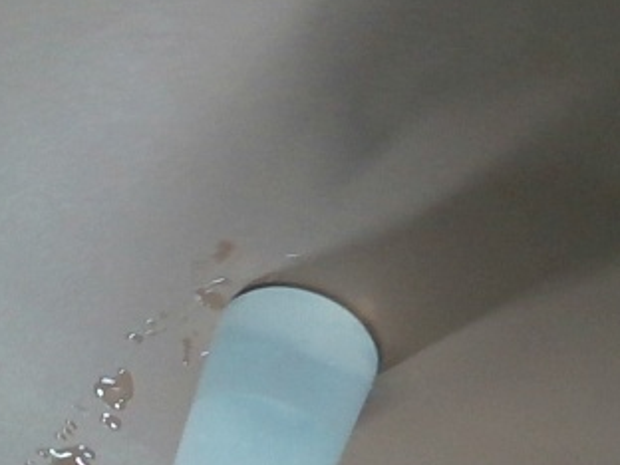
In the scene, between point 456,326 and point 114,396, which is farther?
point 114,396

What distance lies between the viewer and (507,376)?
0.317 meters

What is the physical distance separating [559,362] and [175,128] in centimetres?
17.4

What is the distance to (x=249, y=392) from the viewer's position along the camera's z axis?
29.4 centimetres

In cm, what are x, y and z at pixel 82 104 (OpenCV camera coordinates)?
(-8.1, -4.6, 28.0)

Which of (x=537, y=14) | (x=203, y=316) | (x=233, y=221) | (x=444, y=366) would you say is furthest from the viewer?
(x=203, y=316)

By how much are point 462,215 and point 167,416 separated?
0.218 meters

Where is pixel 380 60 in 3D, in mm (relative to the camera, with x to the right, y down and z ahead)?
(22, -53, 235)

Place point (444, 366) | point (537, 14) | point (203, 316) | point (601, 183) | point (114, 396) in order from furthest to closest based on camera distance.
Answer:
point (114, 396) > point (203, 316) > point (444, 366) > point (601, 183) > point (537, 14)

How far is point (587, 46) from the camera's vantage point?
213 mm

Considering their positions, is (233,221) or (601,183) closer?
(601,183)

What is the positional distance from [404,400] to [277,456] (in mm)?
90

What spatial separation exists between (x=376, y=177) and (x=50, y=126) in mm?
124

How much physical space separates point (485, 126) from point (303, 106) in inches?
2.36

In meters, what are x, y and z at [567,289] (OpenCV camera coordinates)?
(0.094, 0.021, 0.276)

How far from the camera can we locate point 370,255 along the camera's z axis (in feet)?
0.959

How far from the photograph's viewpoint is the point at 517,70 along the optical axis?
22.4cm

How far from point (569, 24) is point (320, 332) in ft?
0.505

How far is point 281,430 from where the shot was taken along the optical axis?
0.925 ft

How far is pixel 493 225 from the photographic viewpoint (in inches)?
10.48

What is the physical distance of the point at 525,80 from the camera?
22.6 centimetres

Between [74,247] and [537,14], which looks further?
[74,247]

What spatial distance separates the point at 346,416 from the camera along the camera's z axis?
30.3cm
